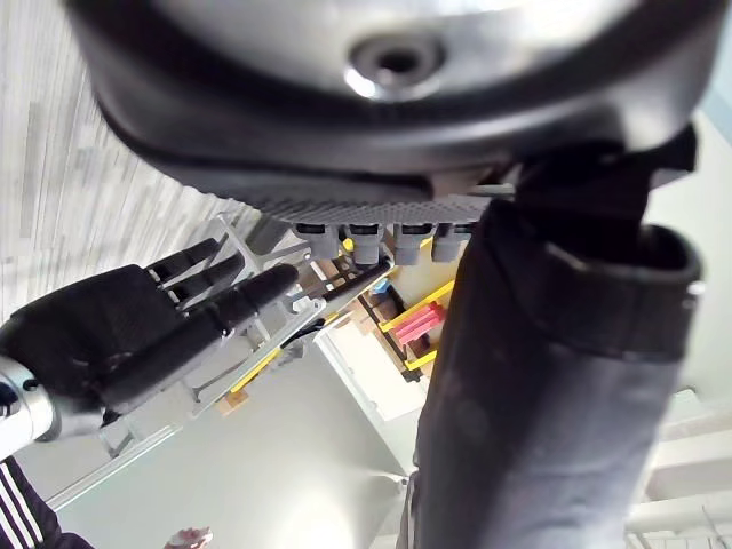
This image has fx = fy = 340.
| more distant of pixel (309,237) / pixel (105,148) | Pixel (105,148). |
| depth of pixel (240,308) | 208 mm. |
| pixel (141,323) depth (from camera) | 208 mm. |
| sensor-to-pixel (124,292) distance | 210 mm. |
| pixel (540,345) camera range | 47 mm. |
